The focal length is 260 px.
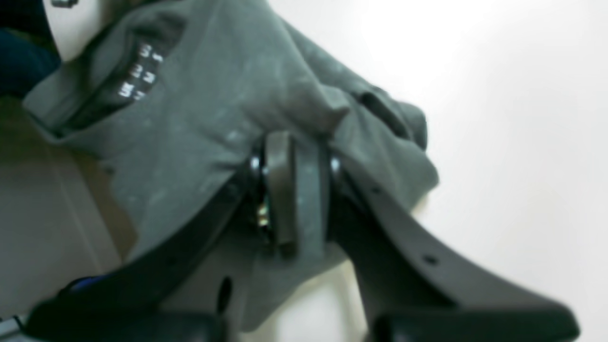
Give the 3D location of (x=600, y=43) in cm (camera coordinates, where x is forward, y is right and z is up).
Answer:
(11.7, 13.7, 5.9)

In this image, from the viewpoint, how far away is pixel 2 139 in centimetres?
106.7

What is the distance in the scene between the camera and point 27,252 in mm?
965

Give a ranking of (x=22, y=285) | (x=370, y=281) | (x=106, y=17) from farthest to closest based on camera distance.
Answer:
(x=22, y=285), (x=106, y=17), (x=370, y=281)

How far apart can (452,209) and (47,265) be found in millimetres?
1428

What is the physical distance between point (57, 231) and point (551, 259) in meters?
1.51

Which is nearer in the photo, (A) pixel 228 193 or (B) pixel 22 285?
(A) pixel 228 193

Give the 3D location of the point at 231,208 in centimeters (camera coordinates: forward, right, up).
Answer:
(7.7, -2.2, -1.1)

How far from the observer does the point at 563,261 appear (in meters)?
0.13

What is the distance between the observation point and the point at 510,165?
5.16 inches

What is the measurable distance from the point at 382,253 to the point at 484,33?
0.13 meters

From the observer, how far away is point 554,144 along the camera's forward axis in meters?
0.12

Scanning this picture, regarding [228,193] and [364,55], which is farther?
[364,55]

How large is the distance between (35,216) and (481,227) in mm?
1497

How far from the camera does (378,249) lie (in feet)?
0.23

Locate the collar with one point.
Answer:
(137, 71)

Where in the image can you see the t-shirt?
(213, 109)

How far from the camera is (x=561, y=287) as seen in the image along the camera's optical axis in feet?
0.41

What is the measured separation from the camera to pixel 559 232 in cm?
12.6
